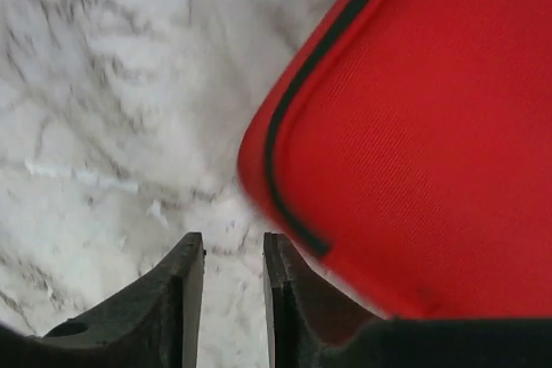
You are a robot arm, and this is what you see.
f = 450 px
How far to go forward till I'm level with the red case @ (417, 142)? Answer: 2.3 in in the pointing direction.
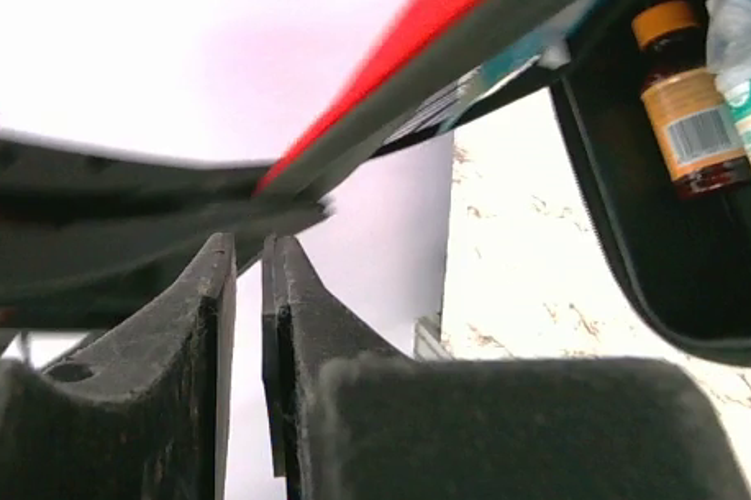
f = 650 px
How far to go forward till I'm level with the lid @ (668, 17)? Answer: 7.2 in in the pointing direction.
